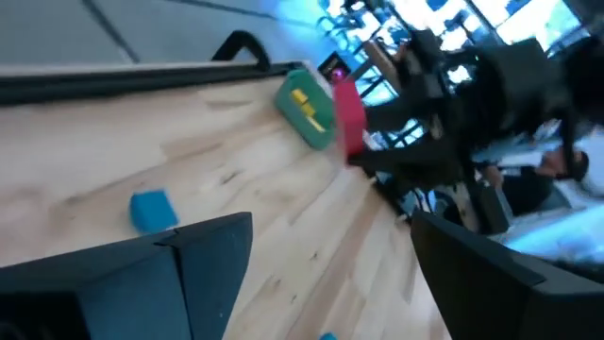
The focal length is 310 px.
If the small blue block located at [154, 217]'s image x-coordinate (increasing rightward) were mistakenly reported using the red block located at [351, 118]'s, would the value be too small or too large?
Too large.
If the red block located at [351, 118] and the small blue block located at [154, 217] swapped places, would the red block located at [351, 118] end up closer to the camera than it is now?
No.
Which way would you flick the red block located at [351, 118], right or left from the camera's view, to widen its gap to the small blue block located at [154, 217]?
Right.
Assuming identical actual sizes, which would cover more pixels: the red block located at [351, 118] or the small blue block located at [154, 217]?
The red block.
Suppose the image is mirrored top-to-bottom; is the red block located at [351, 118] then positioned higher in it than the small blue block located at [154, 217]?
No.
